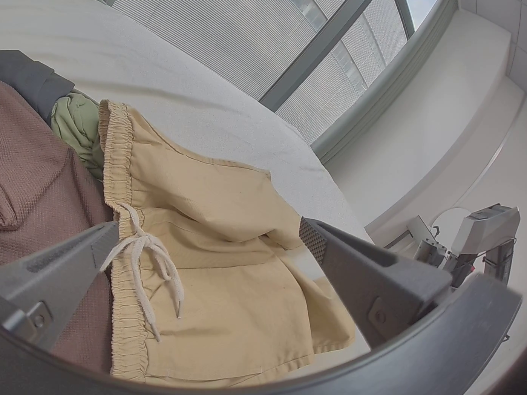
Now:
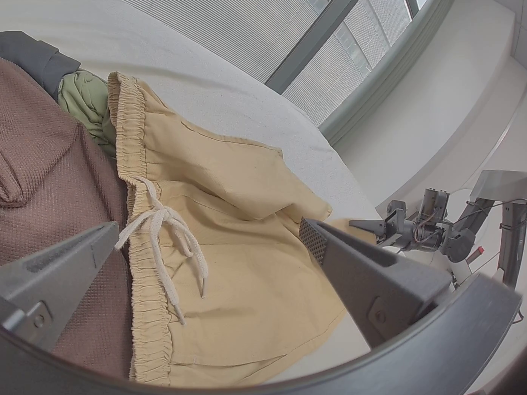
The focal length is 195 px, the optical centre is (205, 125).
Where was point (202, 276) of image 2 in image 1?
[179, 298]
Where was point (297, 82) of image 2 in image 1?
[293, 98]
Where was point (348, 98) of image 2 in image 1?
[341, 118]
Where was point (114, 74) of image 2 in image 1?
[105, 102]
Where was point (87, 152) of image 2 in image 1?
[76, 177]
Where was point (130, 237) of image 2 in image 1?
[113, 260]
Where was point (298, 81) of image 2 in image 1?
[293, 98]
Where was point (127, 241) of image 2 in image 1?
[111, 263]
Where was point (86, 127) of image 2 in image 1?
[76, 152]
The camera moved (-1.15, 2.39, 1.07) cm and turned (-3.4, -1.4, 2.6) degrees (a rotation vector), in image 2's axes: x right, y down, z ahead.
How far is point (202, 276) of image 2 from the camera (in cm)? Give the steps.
Match in image 1: (179, 298)
Lens distortion: too large to triangulate
Depth ≈ 14.9 cm
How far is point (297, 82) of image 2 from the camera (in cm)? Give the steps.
Match in image 1: (293, 98)
Lens distortion: too large to triangulate
Depth ≈ 143.3 cm
